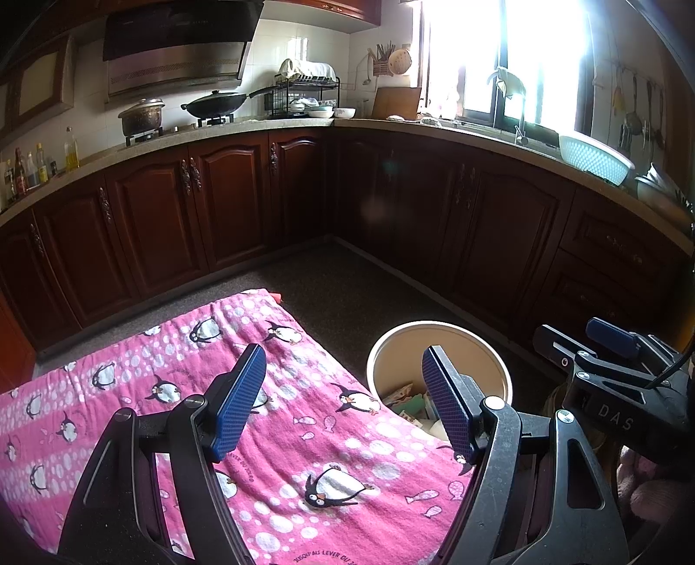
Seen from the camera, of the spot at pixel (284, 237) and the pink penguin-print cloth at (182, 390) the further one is the spot at pixel (284, 237).
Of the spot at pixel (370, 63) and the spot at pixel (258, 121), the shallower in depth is the spot at pixel (258, 121).
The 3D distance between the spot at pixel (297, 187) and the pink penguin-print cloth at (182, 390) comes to 1.32 meters.
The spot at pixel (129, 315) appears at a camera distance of 1.04 meters.
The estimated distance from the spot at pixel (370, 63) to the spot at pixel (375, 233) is 1.41 meters.
